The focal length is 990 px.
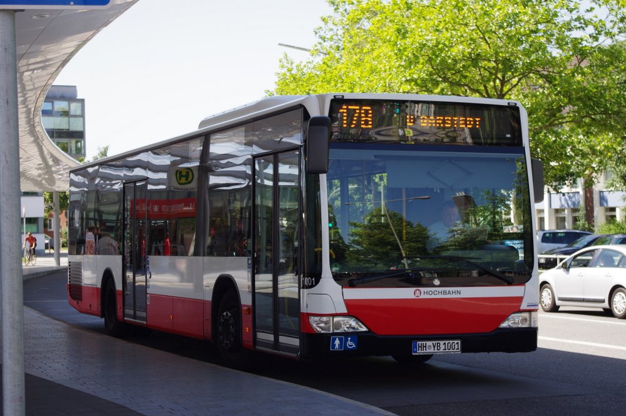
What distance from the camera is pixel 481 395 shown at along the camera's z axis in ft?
31.6

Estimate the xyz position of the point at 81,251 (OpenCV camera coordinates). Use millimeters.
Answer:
(-4414, 836, 18797)

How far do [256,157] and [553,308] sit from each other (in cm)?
1250

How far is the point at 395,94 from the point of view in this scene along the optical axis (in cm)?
1050

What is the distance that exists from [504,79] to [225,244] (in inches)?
816

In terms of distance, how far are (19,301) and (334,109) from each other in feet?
19.2

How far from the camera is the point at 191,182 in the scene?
1327 cm

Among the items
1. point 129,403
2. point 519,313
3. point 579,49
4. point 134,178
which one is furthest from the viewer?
point 579,49

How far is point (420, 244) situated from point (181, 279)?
4595mm

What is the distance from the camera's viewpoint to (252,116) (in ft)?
37.8

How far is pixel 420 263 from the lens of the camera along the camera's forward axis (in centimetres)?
993

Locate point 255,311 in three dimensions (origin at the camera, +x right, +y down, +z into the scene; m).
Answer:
(-0.65, 1.16, 11.10)

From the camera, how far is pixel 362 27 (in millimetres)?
46781

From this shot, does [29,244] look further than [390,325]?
Yes

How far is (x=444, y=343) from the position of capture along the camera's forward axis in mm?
10047

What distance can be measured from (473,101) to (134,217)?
705 centimetres

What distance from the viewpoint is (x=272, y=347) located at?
34.9ft

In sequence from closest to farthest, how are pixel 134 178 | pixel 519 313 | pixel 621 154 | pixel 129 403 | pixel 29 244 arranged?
pixel 129 403 < pixel 519 313 < pixel 134 178 < pixel 621 154 < pixel 29 244

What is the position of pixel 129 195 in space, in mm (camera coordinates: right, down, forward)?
(-2971, -203, 15984)

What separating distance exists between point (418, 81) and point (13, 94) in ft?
87.6

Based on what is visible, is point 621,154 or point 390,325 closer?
point 390,325

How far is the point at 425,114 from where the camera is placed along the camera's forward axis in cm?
1034

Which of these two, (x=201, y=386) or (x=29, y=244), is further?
(x=29, y=244)
